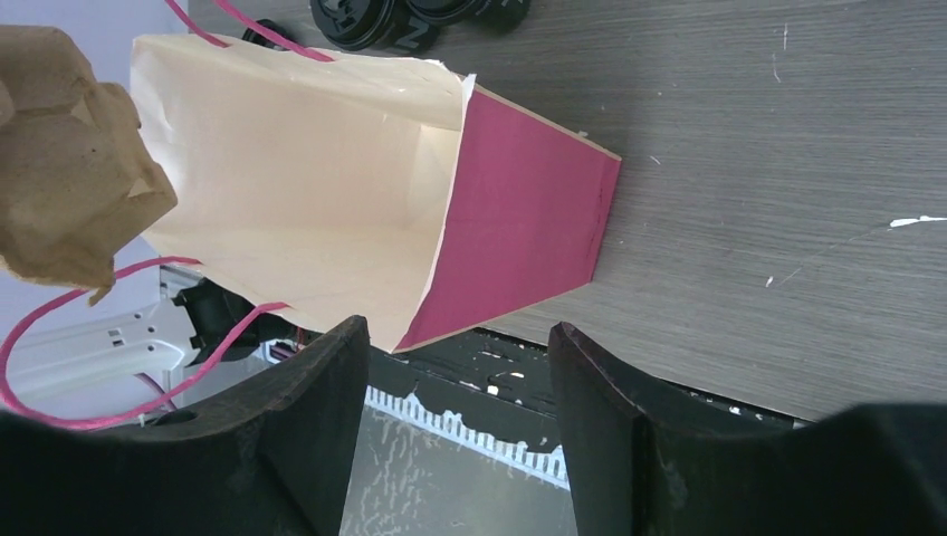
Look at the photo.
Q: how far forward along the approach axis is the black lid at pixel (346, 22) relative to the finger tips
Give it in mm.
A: The gripper's remaining advance to be level with the black lid at pixel (346, 22) is 330 millimeters.
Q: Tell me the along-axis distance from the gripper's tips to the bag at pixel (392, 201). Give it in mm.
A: In the gripper's forward direction, the gap from the tips to the bag at pixel (392, 201) measures 291 millimeters.
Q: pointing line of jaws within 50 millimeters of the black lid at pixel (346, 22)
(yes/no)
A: no
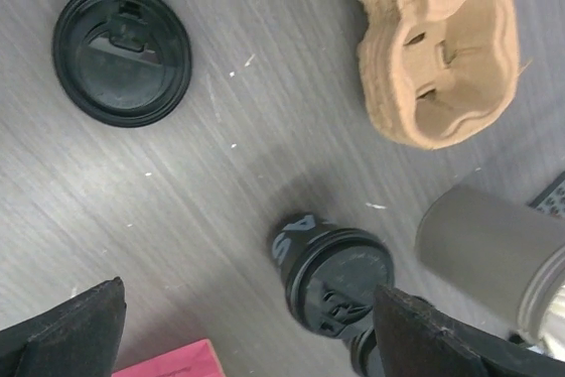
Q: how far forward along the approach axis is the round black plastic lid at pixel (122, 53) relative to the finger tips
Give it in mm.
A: The gripper's remaining advance to be level with the round black plastic lid at pixel (122, 53) is 214 millimeters.
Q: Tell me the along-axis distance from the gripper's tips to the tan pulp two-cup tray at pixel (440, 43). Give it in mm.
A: In the gripper's forward direction, the gap from the tips to the tan pulp two-cup tray at pixel (440, 43) measures 256 millimeters.
